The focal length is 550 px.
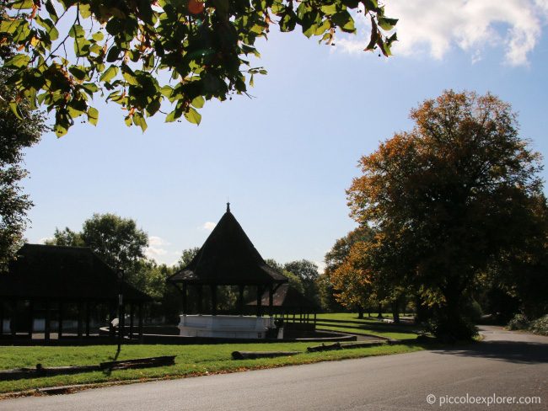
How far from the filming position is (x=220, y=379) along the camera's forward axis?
43.2 ft

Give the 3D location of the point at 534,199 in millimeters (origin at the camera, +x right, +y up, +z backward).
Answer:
(15509, 376, -32438)

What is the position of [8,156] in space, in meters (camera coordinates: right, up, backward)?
(-10.98, 2.04, -22.61)

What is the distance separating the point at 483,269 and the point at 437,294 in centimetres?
461

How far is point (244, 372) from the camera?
48.8 feet

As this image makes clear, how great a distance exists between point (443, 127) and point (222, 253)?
16144 millimetres

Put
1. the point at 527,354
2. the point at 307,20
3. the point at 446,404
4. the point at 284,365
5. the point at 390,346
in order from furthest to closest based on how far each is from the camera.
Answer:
the point at 390,346, the point at 527,354, the point at 284,365, the point at 446,404, the point at 307,20

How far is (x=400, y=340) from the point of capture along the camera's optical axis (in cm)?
2827

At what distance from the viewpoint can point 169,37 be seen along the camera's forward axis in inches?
177

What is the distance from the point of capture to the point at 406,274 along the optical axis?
32250 millimetres

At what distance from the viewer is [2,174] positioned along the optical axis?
22578 millimetres

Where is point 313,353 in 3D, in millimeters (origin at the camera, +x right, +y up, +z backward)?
(1482, -5592, -20625)

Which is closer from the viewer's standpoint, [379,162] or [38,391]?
[38,391]

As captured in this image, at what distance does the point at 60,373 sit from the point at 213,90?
11452 millimetres

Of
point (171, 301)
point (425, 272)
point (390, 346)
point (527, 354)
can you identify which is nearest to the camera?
point (527, 354)

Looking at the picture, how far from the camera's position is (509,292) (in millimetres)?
47531

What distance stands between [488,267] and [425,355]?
1652cm

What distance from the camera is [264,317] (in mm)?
31266

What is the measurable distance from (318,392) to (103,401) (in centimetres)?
412

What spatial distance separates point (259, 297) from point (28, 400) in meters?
22.1

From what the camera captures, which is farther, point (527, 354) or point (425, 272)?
point (425, 272)

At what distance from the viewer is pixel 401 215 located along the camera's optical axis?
3212cm
